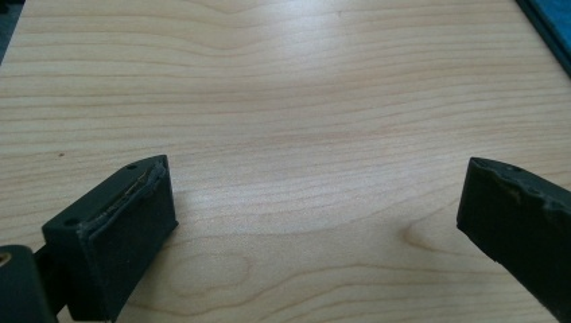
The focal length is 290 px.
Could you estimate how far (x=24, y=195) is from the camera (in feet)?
0.314

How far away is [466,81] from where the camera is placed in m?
0.141

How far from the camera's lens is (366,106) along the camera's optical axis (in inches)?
5.00

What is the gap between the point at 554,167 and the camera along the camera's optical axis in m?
0.124

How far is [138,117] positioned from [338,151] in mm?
79

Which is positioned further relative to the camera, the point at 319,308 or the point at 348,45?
the point at 348,45

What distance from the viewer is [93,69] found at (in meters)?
0.121

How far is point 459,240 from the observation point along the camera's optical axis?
0.344 ft

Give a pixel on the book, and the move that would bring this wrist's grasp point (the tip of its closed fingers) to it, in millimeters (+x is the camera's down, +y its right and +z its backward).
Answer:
(548, 22), offset (-80, 137, -51)

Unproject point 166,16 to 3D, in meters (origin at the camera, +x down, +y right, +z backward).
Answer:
(-0.069, -0.057, -0.138)

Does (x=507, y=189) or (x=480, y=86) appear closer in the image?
(x=507, y=189)

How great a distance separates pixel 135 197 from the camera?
0.067 metres

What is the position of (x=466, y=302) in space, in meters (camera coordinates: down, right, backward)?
(0.046, 0.060, -0.096)

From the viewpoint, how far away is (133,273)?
0.067m

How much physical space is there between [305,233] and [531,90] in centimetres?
13.5

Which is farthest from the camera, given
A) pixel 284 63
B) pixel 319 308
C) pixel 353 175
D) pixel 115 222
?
pixel 284 63

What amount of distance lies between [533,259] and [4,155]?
160 mm

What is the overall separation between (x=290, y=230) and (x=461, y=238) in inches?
2.46
